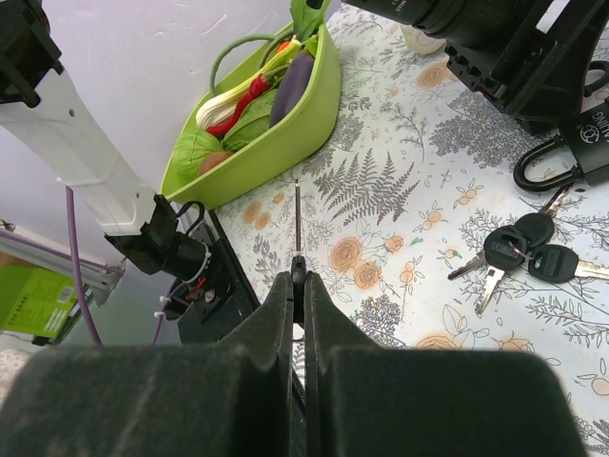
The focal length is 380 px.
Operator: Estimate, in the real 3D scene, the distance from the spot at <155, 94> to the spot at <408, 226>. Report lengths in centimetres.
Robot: 58.8
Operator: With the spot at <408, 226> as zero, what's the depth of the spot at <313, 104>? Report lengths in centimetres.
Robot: 11.0
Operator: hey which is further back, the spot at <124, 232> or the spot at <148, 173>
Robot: spot at <148, 173>
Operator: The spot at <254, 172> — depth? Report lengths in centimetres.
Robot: 53.6
